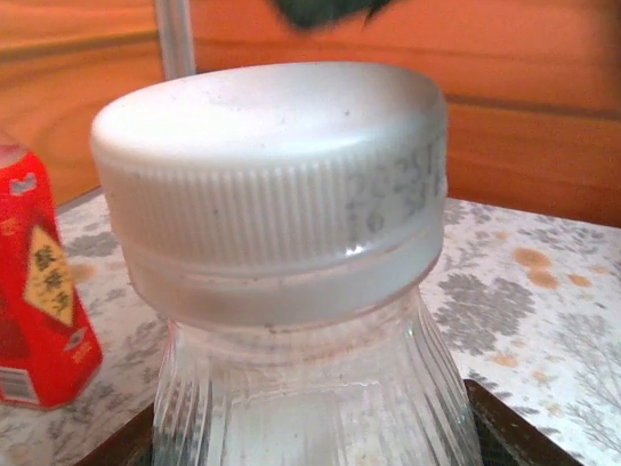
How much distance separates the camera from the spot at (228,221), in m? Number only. 0.054
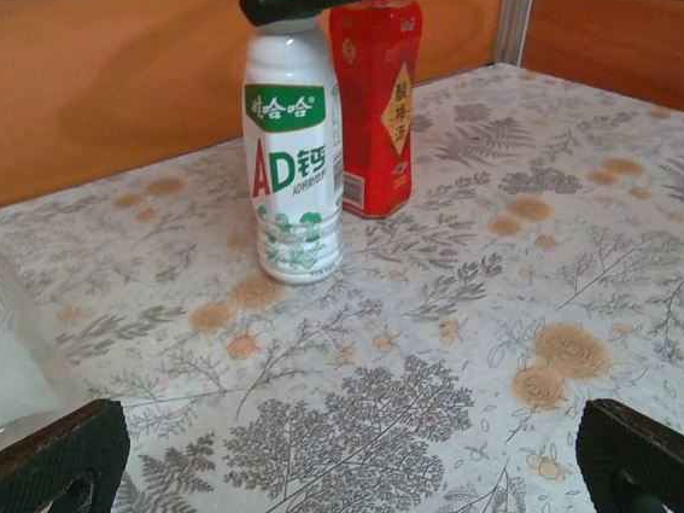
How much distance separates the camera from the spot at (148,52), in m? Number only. 0.520
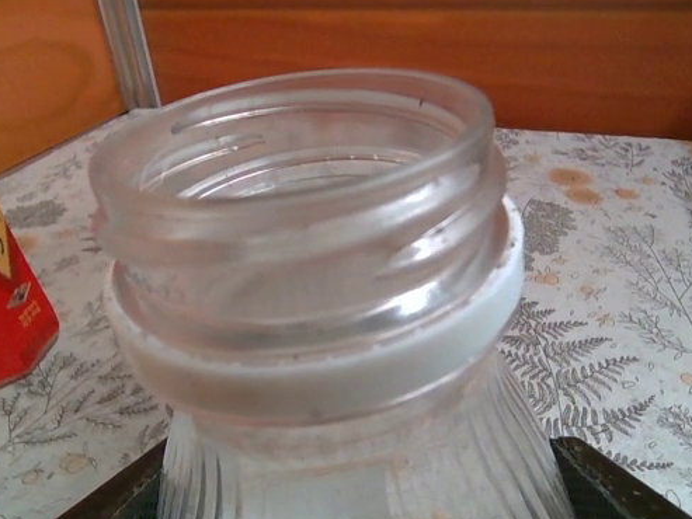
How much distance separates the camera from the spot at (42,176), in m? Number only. 0.568
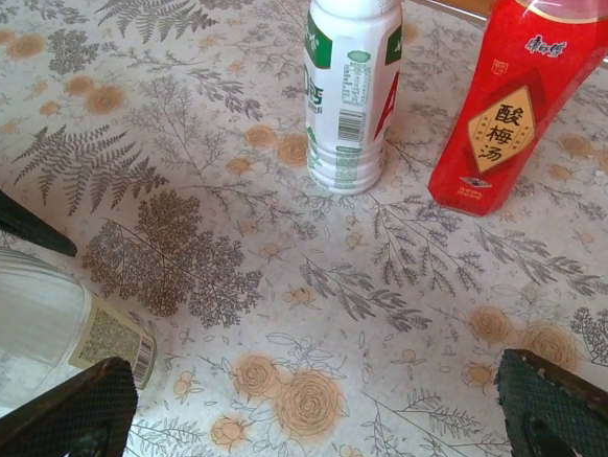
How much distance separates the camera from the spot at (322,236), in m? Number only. 0.334
